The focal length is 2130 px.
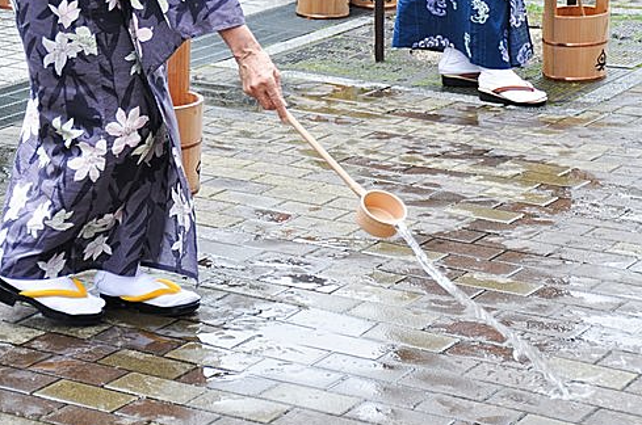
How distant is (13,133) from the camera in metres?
10.1

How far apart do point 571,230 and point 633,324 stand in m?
1.39

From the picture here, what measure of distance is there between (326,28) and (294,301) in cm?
682

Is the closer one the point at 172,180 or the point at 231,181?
the point at 172,180

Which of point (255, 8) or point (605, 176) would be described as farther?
point (255, 8)

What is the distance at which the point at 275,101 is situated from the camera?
614 centimetres

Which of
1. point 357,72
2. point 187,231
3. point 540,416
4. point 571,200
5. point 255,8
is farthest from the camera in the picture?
point 255,8

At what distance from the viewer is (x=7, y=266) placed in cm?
663

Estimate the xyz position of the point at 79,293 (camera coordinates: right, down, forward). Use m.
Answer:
(-0.76, 0.25, 6.73)

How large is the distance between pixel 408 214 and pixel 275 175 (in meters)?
1.00

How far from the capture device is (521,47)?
439 inches

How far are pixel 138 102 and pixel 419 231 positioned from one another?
191 centimetres

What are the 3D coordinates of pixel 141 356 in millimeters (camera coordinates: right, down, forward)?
(-537, 429, 6370)

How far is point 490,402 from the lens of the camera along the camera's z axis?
5863 millimetres

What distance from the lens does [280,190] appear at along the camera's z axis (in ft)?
28.9

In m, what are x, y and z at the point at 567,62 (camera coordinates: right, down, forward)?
(1.31, -0.80, 11.31)

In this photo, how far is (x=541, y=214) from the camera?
328 inches

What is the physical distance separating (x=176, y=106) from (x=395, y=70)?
4856 mm

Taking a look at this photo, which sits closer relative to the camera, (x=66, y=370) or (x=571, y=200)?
(x=66, y=370)

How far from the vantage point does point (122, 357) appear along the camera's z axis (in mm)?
6353

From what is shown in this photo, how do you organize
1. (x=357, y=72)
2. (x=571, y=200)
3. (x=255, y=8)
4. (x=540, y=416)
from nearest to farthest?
(x=540, y=416)
(x=571, y=200)
(x=357, y=72)
(x=255, y=8)

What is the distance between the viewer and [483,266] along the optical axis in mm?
7465

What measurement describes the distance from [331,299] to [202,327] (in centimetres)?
53
